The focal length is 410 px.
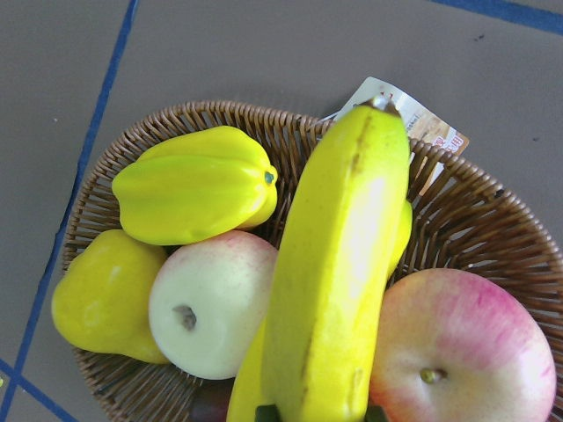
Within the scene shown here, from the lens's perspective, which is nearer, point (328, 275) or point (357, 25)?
point (328, 275)

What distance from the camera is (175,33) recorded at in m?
0.299

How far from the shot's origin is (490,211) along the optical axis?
196 mm

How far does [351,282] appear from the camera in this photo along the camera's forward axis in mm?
117

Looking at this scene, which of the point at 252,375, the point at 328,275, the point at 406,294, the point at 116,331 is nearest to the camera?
the point at 328,275

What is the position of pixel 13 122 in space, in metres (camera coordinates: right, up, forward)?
(-0.238, 0.077, 0.360)

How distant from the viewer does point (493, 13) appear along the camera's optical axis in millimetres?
226

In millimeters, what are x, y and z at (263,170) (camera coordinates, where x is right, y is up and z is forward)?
(-10, 21, 217)

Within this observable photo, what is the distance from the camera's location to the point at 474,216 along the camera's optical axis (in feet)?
0.671

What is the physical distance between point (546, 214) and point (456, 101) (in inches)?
3.11

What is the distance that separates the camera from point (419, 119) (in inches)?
9.28

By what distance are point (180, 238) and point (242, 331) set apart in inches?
2.35

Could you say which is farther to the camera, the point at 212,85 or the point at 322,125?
the point at 212,85

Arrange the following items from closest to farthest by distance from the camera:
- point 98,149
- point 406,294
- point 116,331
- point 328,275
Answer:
point 328,275
point 406,294
point 116,331
point 98,149

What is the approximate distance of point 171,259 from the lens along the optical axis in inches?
8.77

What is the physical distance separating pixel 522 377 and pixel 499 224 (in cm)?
7.0

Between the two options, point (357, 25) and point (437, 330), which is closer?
point (437, 330)

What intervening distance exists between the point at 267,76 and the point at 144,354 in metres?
0.196

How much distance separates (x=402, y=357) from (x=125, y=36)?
298mm

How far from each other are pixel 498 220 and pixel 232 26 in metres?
0.210

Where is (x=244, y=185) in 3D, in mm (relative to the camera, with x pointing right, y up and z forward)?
(-19, 13, 210)

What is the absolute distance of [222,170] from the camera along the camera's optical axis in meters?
0.208

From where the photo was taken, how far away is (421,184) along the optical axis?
0.214 metres
